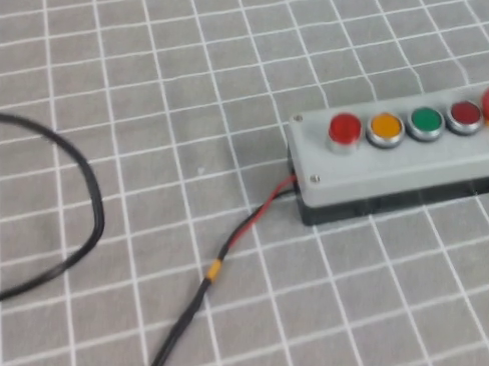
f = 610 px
Prompt: width check, the button switch at (464, 116) vs 1 cm: is it wider
Response: Yep

Prompt: camera to the button switch at (464, 116) distance pls
(Unit: cm) Roughly is fine.
Response: About 47 cm.

